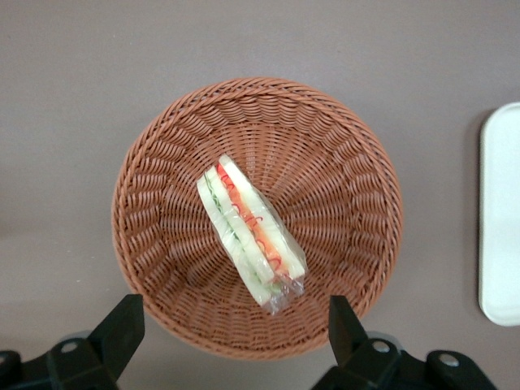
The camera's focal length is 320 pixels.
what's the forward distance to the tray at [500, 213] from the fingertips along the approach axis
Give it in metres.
0.208m
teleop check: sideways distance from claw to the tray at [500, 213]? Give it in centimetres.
29.4cm to the right
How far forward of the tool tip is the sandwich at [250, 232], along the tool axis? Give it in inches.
4.4in
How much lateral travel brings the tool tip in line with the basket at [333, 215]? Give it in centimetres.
9.4cm to the right
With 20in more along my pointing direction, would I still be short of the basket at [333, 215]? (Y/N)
N
